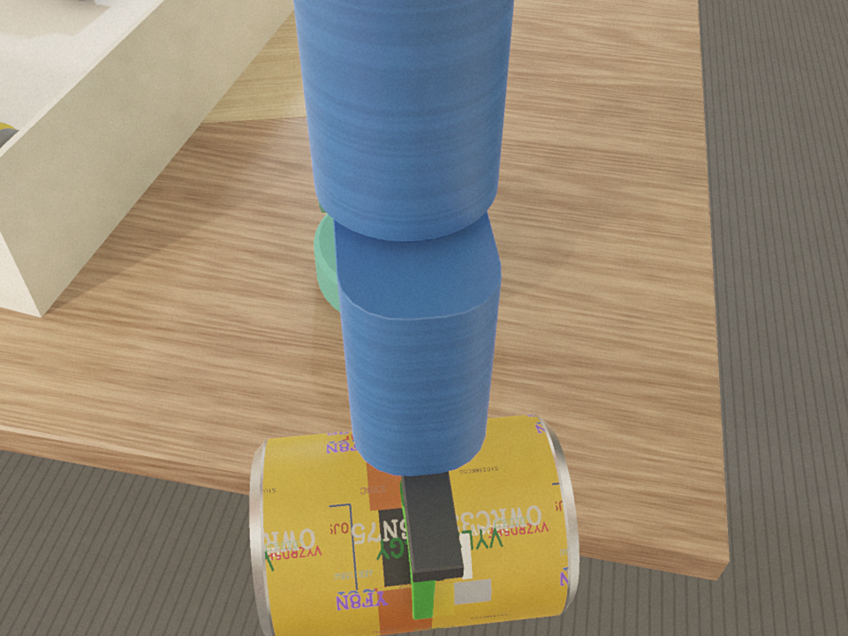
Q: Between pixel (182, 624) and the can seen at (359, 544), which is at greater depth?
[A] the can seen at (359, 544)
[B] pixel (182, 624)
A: B
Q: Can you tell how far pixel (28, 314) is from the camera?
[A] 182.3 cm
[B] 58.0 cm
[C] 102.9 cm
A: B
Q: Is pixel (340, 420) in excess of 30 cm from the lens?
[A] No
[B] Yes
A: B
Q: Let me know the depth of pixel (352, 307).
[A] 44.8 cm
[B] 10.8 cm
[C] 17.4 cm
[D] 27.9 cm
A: C
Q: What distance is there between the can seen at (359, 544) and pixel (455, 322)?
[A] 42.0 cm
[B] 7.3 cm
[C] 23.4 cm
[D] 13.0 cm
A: D
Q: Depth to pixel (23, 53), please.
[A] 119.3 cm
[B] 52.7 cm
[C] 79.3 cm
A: C
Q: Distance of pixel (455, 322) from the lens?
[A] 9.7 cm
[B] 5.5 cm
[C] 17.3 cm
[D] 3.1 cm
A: C
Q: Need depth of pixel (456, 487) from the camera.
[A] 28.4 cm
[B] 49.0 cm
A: A
